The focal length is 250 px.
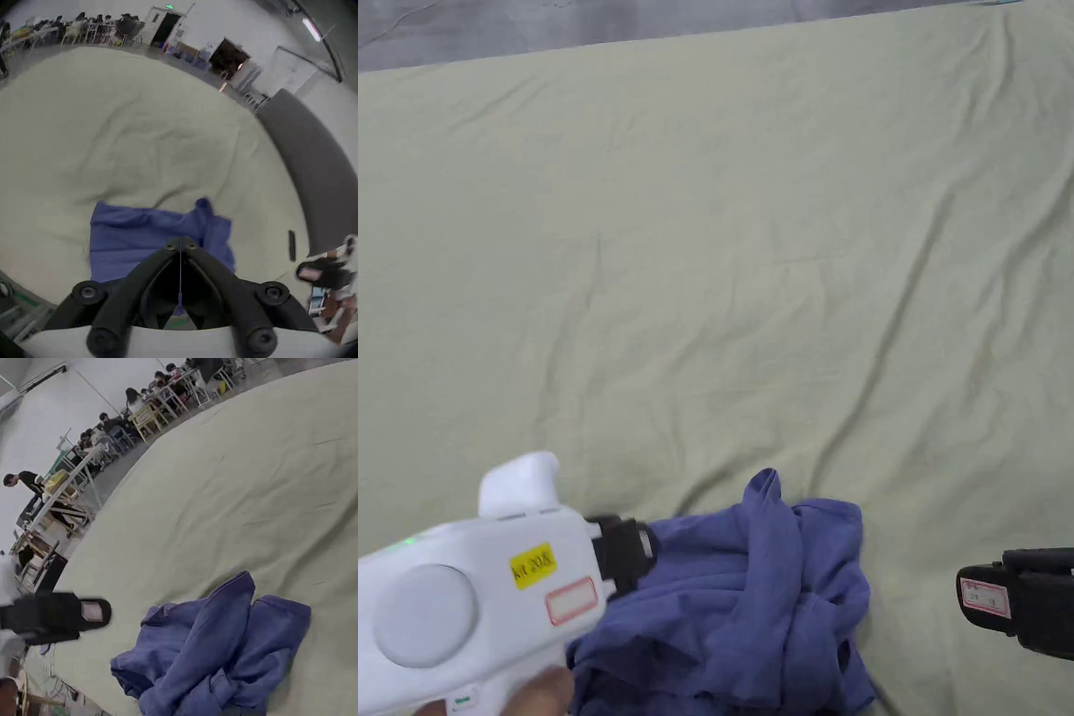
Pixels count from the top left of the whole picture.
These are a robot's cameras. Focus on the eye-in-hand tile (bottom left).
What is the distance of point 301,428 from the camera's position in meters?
0.556

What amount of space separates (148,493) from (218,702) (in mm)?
843

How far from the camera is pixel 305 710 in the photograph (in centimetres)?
17.9

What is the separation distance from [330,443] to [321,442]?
2.4 cm

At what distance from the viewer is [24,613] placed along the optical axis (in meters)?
0.213

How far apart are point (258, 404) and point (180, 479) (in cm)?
47.6

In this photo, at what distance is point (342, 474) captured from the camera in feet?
1.184

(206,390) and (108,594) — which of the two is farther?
(206,390)

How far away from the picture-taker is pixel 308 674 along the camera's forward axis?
0.201 m

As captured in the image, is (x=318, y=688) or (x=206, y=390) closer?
(x=318, y=688)

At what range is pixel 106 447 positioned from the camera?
642.4 centimetres

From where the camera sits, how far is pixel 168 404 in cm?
525.1

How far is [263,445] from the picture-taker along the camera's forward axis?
2.014 ft

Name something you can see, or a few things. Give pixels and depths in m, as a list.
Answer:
- shirt (208, 655): 0.242 m

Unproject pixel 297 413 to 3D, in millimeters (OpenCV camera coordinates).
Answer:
(314, -381, 639)

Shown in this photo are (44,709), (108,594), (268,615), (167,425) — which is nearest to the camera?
(268,615)

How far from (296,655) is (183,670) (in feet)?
0.412

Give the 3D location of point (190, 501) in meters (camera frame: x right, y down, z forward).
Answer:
(0.028, -0.091, 0.647)
